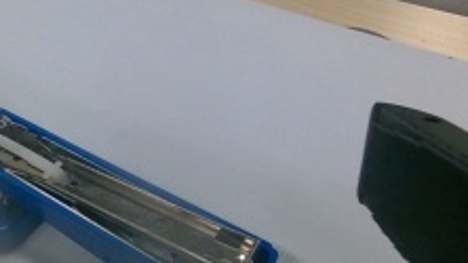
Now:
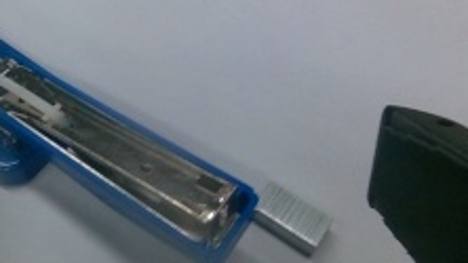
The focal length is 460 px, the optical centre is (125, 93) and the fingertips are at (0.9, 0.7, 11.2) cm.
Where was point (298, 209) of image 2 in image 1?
out of view
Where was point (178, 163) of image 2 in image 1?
[192, 219]
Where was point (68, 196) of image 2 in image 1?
out of view
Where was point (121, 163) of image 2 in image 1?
[133, 219]
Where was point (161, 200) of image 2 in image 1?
[181, 257]
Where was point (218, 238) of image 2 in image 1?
out of view
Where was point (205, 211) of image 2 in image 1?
out of view
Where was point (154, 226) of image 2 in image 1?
out of view
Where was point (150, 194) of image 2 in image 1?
[168, 251]
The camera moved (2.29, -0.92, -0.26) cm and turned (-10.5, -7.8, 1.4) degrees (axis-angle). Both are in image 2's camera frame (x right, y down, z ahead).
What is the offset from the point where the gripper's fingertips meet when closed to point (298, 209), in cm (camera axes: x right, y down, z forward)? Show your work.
Match in image 1: out of view, so can't triangulate
Depth ~ 15.2 cm
Right of the camera = (x - centre x) * depth / focal length = (298 - 125) * 15.2 / 460 = 5.7 cm
Down from the camera = (y - centre y) * depth / focal length = (209 - 93) * 15.2 / 460 = 3.8 cm
From the fingertips = (right, down, depth) - fingertips = (5.7, 3.8, 15.2) - (0.9, 0.7, 11.2) = (4.8, 3.1, 4.0) cm
Between the fingers? no
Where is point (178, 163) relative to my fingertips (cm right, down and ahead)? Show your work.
Match in image 1: (192, 219)
Lens distortion: small
Without the rotation = (192, 219) rotated by (10.5, 7.8, -1.4) degrees = (257, 132)
Parallax in x = 257 - 178 = 79 px
Pixels from centre = 257 - 125 = 132 px
Depth = (focal length * move right - pixels from centre * move ahead) / parallax = (460 * 2.29 - 132 * (-0.26)) / 79 = (1053.4 - (-34.32)) / 79 = 1087.72 / 79 = 13.8 cm
Right of the camera = (x - centre x) * depth / focal length = (178 - 125) * 13.8 / 460 = 1.6 cm
Down from the camera = (y - centre y) * depth / focal length = (163 - 93) * 13.8 / 460 = 2.1 cm
From the fingertips = (right, down, depth) - fingertips = (1.6, 2.1, 13.8) - (0.9, 0.7, 11.2) = (0.7, 1.4, 2.6) cm
Between the fingers? no
